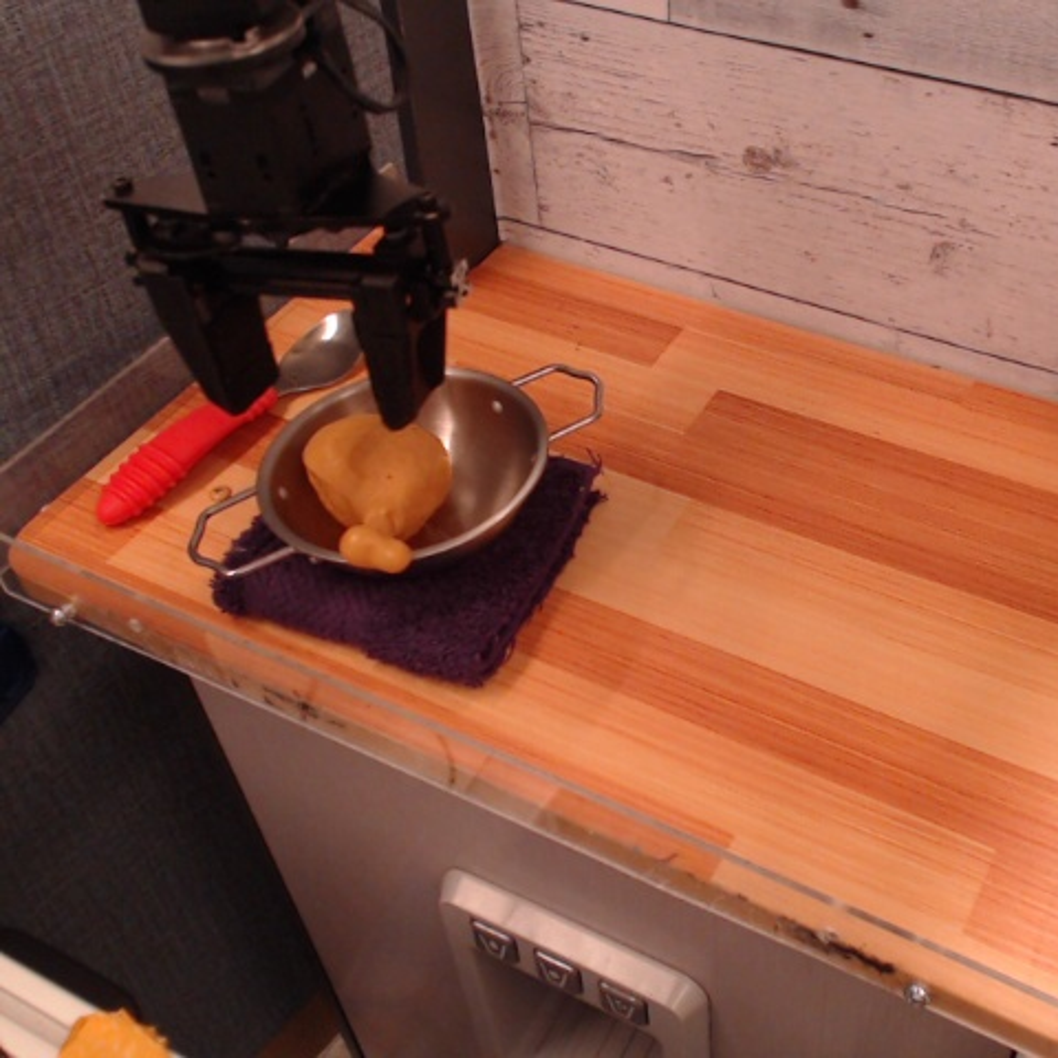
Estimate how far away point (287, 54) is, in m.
0.327
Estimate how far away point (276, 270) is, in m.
0.369
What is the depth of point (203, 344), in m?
0.381
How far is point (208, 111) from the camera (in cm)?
33.5
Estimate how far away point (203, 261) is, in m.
0.375
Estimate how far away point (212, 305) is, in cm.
38.3
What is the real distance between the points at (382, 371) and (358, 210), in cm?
4.5
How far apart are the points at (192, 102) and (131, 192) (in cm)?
4.9
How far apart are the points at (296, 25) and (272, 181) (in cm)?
3.9
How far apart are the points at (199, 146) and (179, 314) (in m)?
0.054
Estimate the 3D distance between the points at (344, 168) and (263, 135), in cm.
3.5
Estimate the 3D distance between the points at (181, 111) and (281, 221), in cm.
3.5
